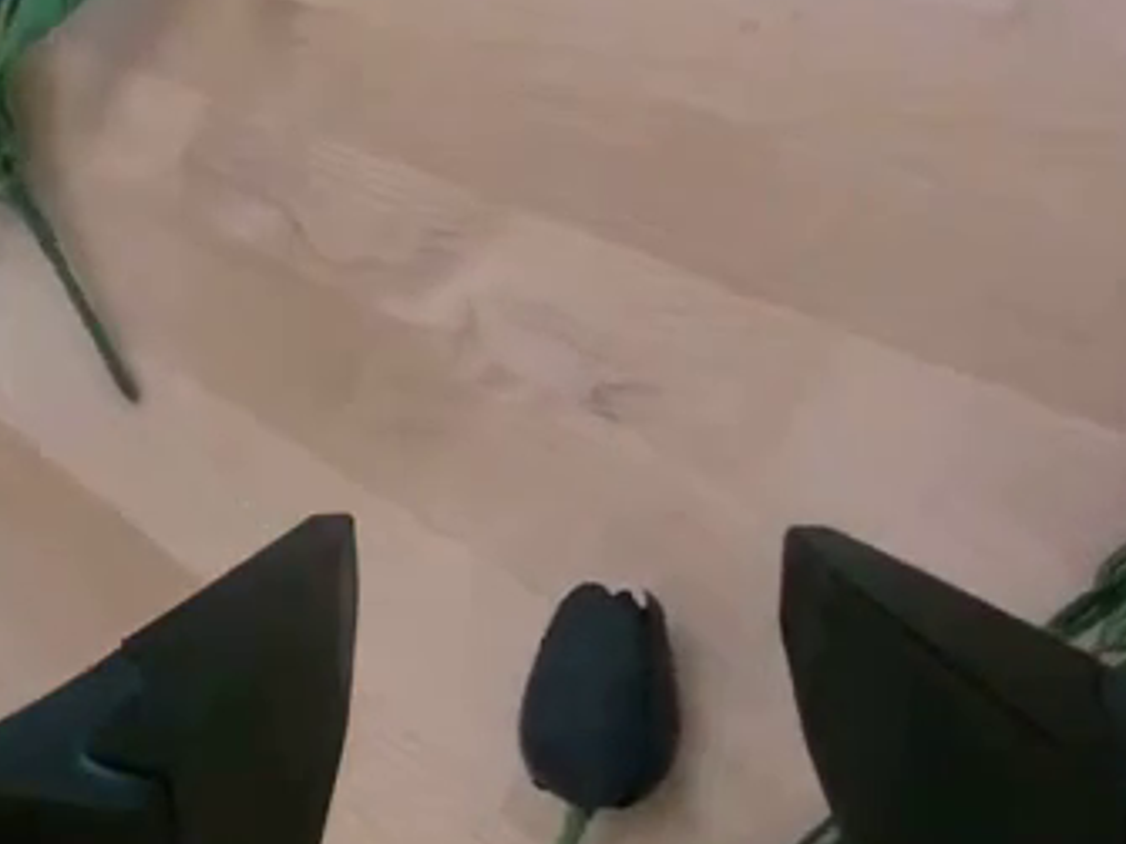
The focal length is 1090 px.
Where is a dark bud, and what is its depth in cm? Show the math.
Location: (599, 697)
Edges: (583, 808), (626, 594)
Apparent span = sqrt((626 - 583)^2 + (808 - 594)^2) = 218 px
Physical span: about 4.4 cm
Depth = focal length * physical span / apparent span = 1090 * 4.4 / 218 = 22.0 cm
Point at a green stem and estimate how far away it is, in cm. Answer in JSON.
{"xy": [579, 815], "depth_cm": 23.3}
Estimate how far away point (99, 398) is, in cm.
35.8
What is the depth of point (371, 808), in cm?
26.2
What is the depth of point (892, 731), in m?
0.084
